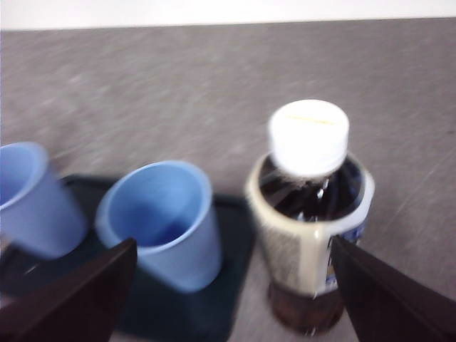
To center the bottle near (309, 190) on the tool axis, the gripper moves 1.2 inches right and 0.6 inches up.
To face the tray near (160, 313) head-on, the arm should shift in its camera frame down.
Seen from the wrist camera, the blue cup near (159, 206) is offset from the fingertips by 2.6 inches left.
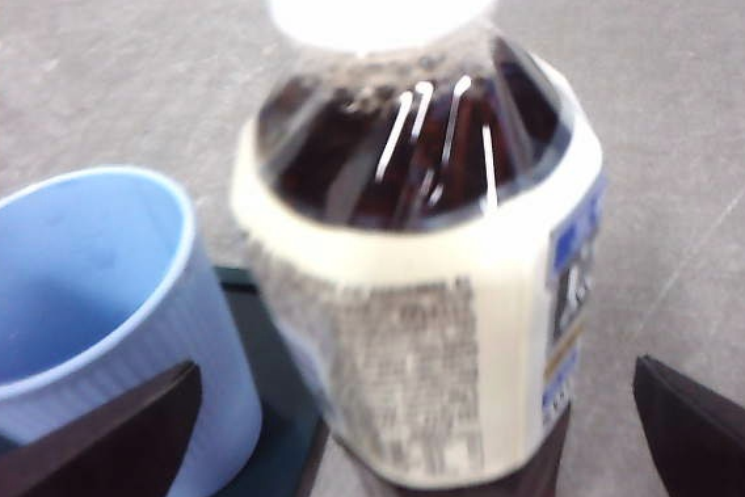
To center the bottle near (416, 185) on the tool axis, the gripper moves 0.0 inches left and 2.0 inches up.
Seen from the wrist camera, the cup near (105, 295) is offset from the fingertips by 4.5 inches left.
